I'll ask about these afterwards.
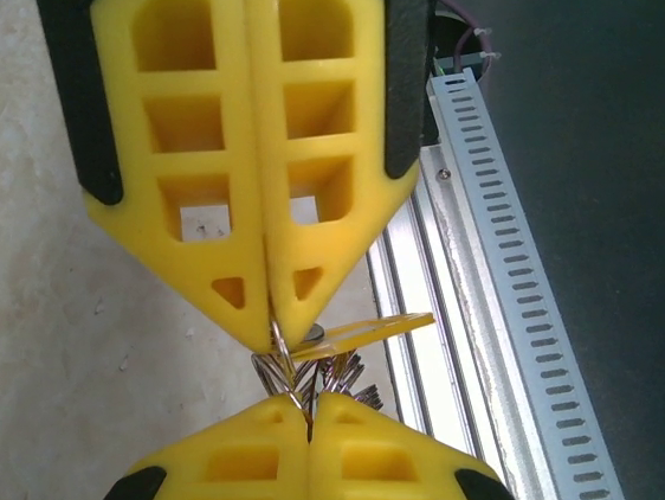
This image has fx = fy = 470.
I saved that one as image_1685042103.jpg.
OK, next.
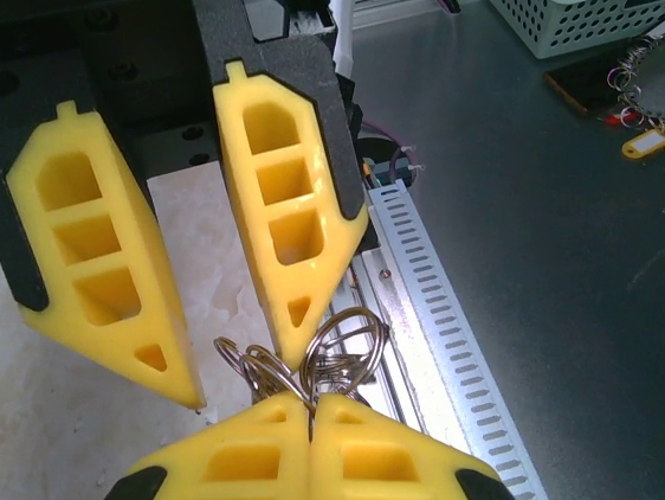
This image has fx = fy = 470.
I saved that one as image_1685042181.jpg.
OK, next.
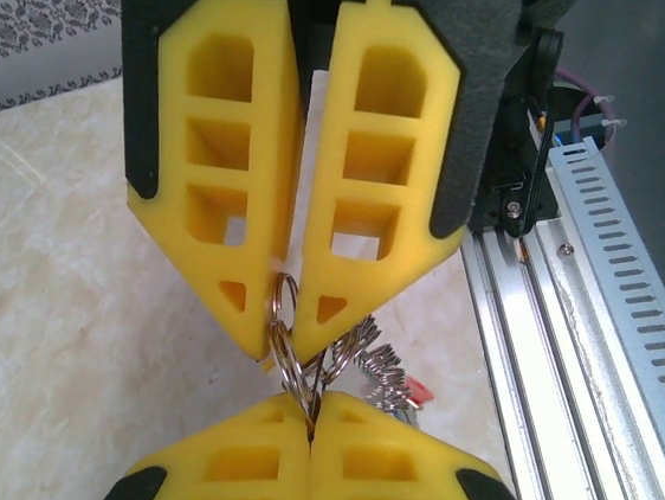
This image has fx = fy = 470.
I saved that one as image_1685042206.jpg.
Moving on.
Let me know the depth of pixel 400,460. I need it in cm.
Approximately 7.3 centimeters.

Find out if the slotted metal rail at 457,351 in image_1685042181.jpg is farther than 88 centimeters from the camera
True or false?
false

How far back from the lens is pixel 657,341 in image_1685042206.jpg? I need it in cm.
About 32.5 centimeters.

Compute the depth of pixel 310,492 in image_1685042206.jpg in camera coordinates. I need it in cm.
About 6.1 centimeters.

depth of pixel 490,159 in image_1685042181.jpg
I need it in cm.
Somewhere near 50.8 centimeters.

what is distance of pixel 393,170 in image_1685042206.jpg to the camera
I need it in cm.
Approximately 8.5 centimeters.

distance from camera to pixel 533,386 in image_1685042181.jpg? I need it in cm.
Depth: 38.0 centimeters.

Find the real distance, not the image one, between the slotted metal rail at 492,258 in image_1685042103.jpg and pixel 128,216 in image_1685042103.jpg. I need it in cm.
Roughly 33.7 centimeters.

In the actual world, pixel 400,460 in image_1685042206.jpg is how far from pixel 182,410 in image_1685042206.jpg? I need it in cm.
Straight line: 34.6 centimeters.

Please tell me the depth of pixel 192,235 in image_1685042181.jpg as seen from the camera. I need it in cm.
The depth is 47.9 centimeters.

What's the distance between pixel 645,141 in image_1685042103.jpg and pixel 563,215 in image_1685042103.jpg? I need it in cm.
It's about 10.2 centimeters.

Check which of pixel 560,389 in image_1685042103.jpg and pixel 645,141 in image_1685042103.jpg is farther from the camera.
Pixel 645,141 in image_1685042103.jpg is further.

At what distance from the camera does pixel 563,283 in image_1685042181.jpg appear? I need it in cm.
Pixel 563,283 in image_1685042181.jpg sits about 42.7 centimeters away.

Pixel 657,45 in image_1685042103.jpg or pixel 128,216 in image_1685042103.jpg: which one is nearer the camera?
That's pixel 128,216 in image_1685042103.jpg.

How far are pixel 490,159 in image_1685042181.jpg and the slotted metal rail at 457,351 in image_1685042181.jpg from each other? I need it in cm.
About 22.2 centimeters.

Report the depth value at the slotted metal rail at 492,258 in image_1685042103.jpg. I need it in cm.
I'd say 36.5 centimeters.

